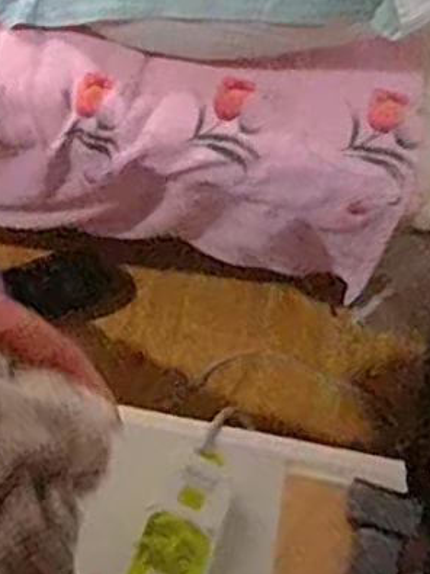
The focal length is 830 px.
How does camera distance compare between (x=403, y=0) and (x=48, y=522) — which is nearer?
(x=48, y=522)

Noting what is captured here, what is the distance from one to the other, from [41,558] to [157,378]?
0.86 metres

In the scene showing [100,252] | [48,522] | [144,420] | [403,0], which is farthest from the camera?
[100,252]

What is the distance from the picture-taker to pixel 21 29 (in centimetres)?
77.9

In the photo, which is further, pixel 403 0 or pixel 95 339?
pixel 95 339

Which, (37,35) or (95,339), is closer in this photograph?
(37,35)

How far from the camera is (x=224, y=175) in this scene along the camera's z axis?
769mm

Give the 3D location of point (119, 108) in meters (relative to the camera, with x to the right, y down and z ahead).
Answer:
(-0.090, -0.168, 0.764)

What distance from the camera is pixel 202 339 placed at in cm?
125.6

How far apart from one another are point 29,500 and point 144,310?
868mm

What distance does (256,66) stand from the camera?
2.457 ft

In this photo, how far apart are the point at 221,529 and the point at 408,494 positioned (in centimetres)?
15.8

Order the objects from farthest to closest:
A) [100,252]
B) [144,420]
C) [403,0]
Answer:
1. [100,252]
2. [144,420]
3. [403,0]

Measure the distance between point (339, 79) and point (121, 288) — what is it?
59.2 centimetres

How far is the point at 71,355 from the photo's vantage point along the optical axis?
40.4 centimetres

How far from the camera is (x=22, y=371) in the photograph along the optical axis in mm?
394

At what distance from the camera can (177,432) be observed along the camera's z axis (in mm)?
714

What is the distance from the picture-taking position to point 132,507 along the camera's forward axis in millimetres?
695

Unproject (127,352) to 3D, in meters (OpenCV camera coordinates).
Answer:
(-0.131, 0.093, 1.252)

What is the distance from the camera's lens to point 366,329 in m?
1.23

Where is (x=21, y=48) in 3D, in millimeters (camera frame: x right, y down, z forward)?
(-191, -233, 778)

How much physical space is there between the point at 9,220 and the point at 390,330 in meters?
0.56

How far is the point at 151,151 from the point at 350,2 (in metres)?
0.23
